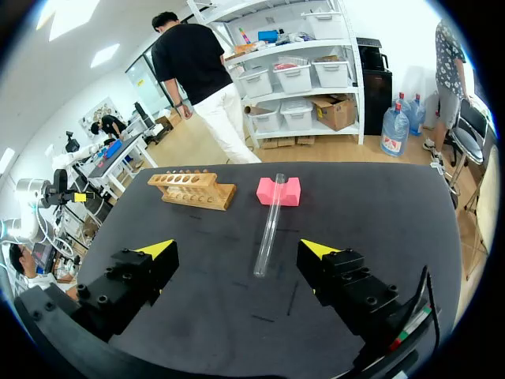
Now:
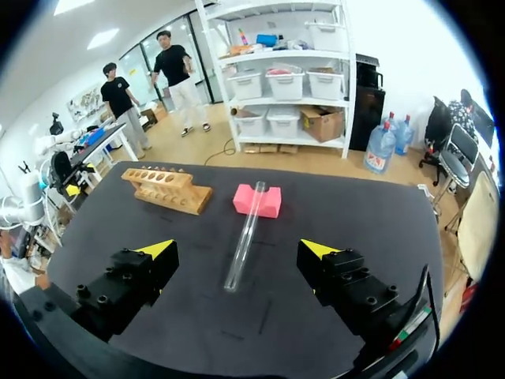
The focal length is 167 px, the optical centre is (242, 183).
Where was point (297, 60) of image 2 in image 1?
[300, 52]
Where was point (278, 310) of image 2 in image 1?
[304, 292]
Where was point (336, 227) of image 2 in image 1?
[354, 209]
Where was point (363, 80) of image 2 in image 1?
[368, 64]
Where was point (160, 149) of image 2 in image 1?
[179, 154]
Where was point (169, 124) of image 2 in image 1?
[184, 129]
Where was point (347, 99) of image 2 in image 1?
[356, 84]
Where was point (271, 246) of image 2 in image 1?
[294, 232]
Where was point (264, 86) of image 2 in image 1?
[273, 81]
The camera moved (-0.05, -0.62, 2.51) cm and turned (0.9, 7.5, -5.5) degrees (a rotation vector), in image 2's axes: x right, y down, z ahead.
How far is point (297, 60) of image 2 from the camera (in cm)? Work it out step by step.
Match in image 1: (300, 52)
Lens distortion: too large to triangulate
Depth by eye ≈ 128.9 cm
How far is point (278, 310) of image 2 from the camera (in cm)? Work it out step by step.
Match in image 1: (304, 292)
Lens distortion: too large to triangulate
Depth by eye ≈ 18.2 cm
